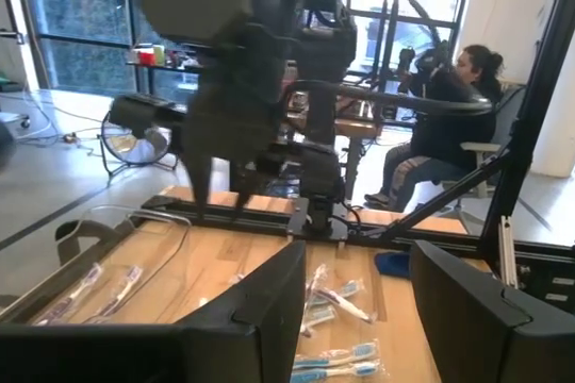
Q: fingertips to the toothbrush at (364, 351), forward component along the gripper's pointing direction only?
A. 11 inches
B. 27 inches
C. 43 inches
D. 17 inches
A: A
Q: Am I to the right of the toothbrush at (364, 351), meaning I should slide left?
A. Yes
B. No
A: B
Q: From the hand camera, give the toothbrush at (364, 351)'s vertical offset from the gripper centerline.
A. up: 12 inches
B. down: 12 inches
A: B
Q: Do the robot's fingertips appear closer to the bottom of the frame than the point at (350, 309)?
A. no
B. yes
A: A
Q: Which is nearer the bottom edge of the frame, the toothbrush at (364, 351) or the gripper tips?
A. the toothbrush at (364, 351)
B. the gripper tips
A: A
